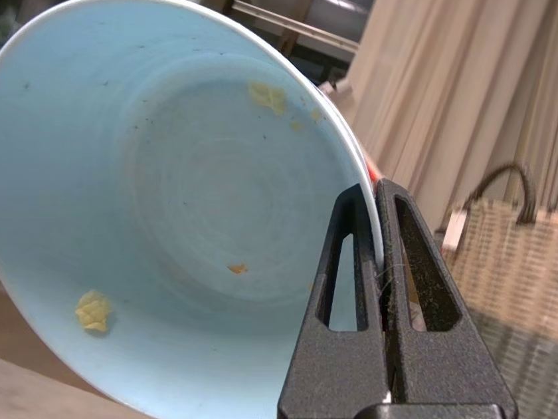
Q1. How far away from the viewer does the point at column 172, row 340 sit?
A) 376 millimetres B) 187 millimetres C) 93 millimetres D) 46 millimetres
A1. B

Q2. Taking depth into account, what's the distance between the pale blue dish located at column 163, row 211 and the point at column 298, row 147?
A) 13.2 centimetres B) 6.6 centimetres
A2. B

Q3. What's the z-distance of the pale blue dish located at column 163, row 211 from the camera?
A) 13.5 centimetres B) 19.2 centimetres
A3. B

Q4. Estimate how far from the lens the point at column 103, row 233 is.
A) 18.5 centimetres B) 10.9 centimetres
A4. A

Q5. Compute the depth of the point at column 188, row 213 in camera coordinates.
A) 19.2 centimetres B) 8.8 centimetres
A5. A

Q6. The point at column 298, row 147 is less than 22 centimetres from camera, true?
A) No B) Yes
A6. B

